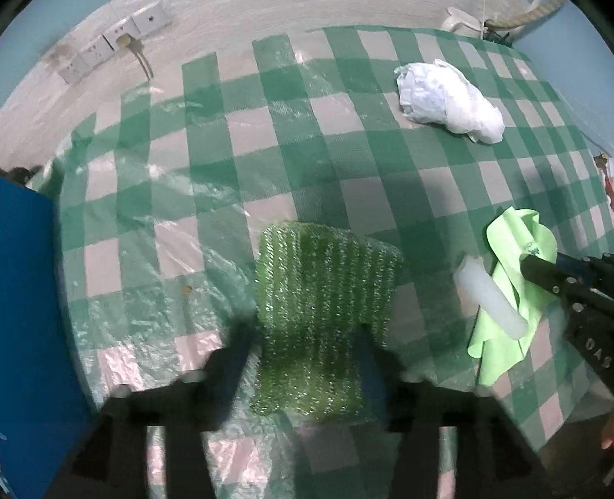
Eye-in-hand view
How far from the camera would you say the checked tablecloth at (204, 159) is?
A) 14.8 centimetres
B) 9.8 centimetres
A
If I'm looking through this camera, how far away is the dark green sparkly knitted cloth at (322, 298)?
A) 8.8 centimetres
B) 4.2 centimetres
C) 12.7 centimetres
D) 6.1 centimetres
C
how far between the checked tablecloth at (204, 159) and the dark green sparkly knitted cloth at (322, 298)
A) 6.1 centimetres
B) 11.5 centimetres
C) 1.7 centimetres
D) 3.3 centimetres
B
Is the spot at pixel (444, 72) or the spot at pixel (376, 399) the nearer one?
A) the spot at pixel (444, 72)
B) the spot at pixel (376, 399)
B
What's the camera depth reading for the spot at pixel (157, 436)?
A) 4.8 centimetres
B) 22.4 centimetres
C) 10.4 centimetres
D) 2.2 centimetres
C
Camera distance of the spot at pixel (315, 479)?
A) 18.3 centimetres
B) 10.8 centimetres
B
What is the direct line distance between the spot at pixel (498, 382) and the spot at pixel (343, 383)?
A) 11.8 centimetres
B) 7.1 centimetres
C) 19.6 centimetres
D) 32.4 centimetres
A
